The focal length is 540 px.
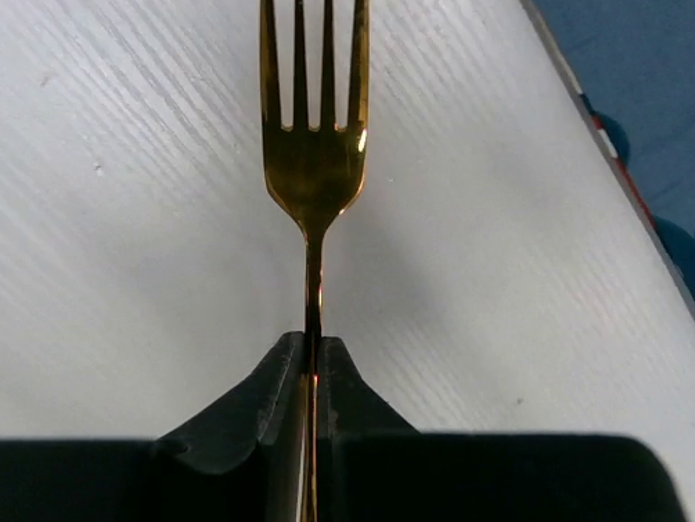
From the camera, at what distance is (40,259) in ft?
0.51

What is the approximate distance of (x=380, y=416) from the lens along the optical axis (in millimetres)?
87

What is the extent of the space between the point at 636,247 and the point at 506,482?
0.523 feet

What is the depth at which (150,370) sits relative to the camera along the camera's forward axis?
175 millimetres

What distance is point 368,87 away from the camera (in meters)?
0.14

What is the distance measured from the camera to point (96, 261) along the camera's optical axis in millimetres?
158

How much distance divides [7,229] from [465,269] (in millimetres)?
135

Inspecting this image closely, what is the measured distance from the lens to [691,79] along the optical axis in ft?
0.48

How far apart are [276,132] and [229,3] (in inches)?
1.32

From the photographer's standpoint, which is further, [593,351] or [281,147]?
[593,351]

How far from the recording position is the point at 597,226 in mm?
165

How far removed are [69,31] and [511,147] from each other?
0.12 m

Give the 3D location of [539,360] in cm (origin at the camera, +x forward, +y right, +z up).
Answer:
(18.5, 6.5, -3.4)

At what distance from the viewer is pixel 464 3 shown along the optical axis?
13.7 centimetres

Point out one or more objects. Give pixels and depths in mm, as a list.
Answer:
- gold fork (313, 151): 134 mm

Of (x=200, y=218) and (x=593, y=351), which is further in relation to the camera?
(x=593, y=351)

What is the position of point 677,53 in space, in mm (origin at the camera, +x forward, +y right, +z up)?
(144, 86, 54)

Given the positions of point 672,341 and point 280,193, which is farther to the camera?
point 672,341
